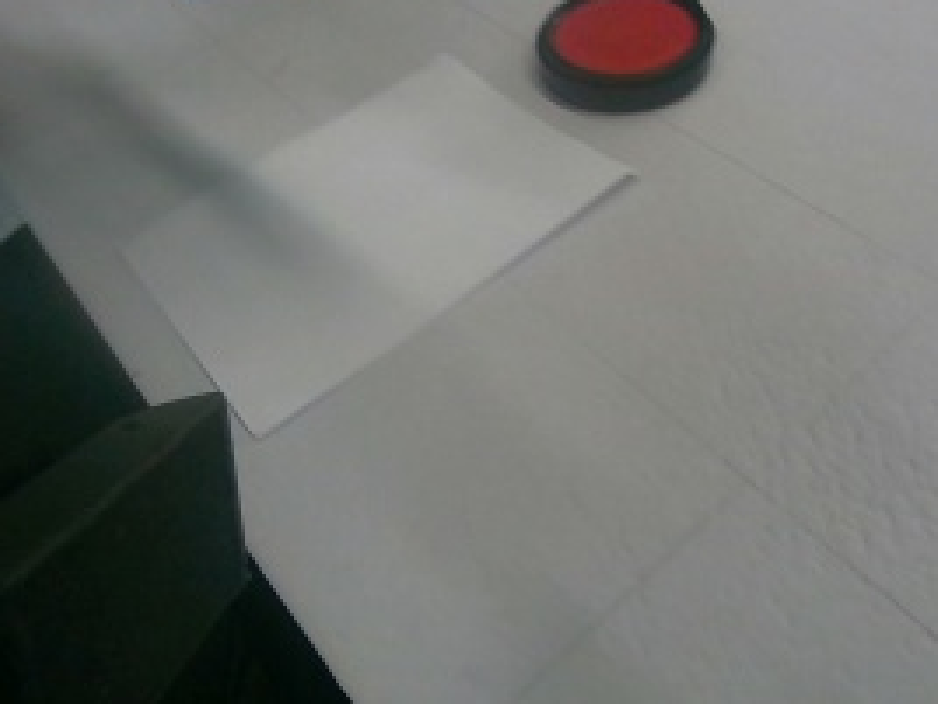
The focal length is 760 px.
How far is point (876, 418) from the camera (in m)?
0.204
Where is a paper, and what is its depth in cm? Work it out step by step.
Position in the image: (302, 267)
Opposite edges: (190, 344), (524, 114)
Span in the image = sqrt((524 - 190)^2 + (344 - 114)^2) = 406 px
Physical span: about 14.6 cm
Depth = focal length * physical span / span in the image = 760 * 14.6 / 406 = 27.3 cm
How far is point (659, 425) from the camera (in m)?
0.209
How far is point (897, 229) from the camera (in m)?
0.242
